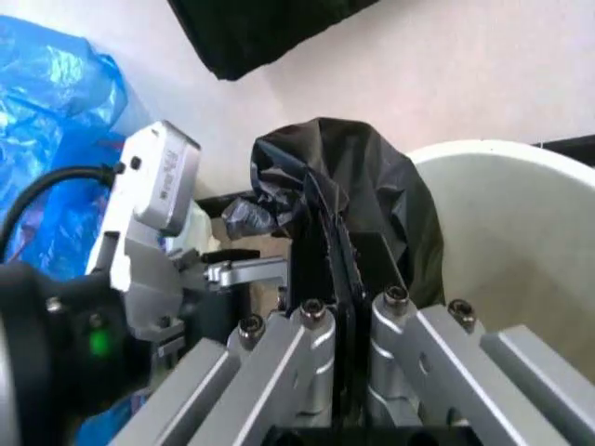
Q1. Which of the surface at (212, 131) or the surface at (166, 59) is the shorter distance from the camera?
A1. The surface at (166, 59).

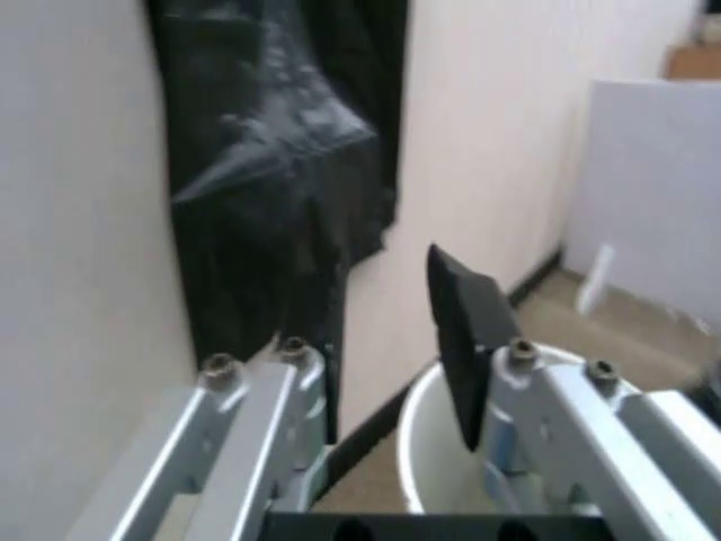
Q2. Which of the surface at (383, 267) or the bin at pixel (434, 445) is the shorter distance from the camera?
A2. The bin at pixel (434, 445).

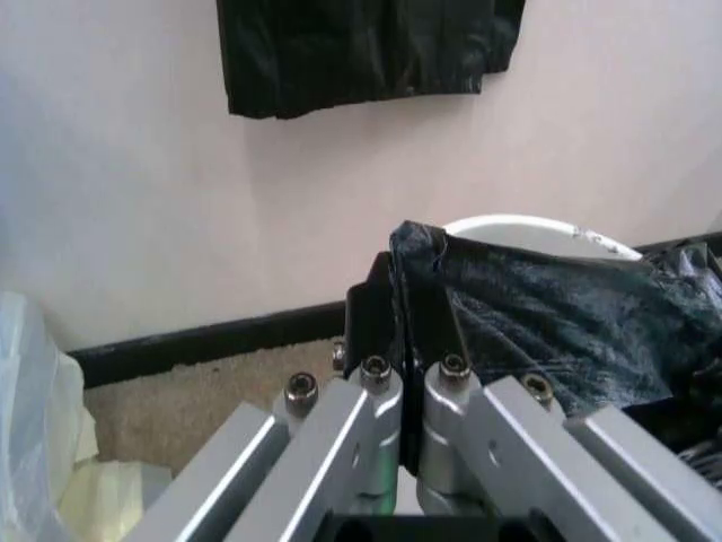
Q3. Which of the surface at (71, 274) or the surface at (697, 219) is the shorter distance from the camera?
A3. The surface at (71, 274).

